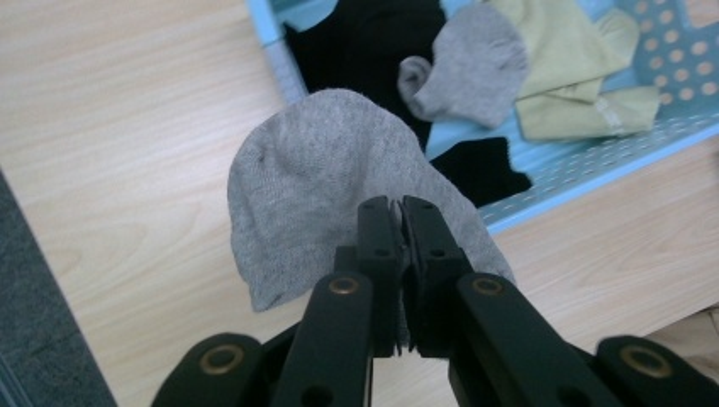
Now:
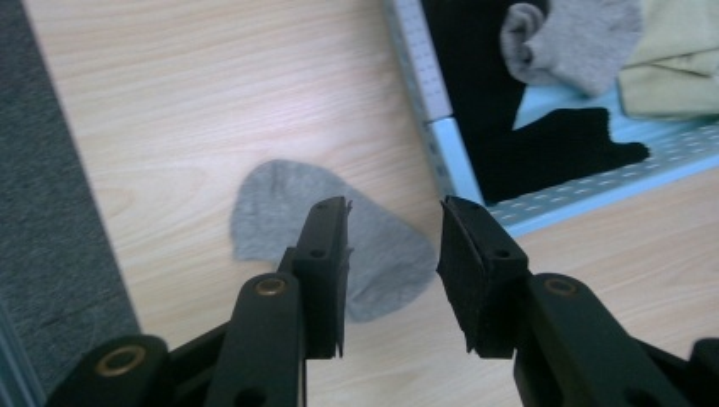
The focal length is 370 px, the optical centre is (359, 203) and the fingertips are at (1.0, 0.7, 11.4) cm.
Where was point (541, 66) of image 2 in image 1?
[434, 111]
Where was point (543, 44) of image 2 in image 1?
[430, 95]
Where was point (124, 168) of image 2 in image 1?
[70, 230]
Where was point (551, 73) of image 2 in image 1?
[448, 114]
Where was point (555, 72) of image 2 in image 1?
[450, 113]
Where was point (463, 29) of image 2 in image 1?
[364, 81]
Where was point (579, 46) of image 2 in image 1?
[469, 89]
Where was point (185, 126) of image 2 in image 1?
[123, 187]
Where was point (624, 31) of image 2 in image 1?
[513, 69]
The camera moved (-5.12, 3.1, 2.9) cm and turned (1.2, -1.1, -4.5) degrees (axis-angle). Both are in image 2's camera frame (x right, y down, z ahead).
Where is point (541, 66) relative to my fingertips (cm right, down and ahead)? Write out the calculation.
Same point in image 1: (434, 111)
Lens distortion: small
Corrected for the turn = (434, 111) rotated by (-1.2, 1.1, 4.5) degrees = (448, 125)
Disparity in x = 448 - 541 = -93 px
Pixels from centre = 448 - 359 = 89 px
Depth = (focal length * move right - pixels from centre * move ahead) / disparity = (370 * (-5.12) - 89 * 2.9) / (-93) = (-1894.4 - 258.1) / (-93) = -2152.5 / (-93) = 23.1 cm
Right of the camera ~ 11.5 cm
Down from the camera ~ -8.7 cm
From the fingertips = (right, down, depth) - fingertips = (11.5, -8.7, 23.1) - (1.0, 0.7, 11.4) = (10.5, -9.4, 11.7) cm
Between the fingers? no
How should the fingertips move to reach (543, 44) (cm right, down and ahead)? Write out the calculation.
Same point in image 1: (430, 95)
Lens distortion: small
Corrected for the turn = (430, 95) rotated by (-1.2, 1.1, 4.5) degrees = (445, 109)
Disparity in x = 445 - 543 = -98 px
Pixels from centre = 445 - 359 = 86 px
Depth = (focal length * move right - pixels from centre * move ahead) / disparity = (370 * (-5.12) - 86 * 2.9) / (-98) = (-1894.4 - 249.4) / (-98) = -2143.8 / (-98) = 21.9 cm
Right of the camera ~ 11.1 cm
Down from the camera ~ -9.5 cm
From the fingertips = (right, down, depth) - fingertips = (11.1, -9.5, 21.9) - (1.0, 0.7, 11.4) = (10.1, -10.2, 10.5) cm
Between the fingers? no
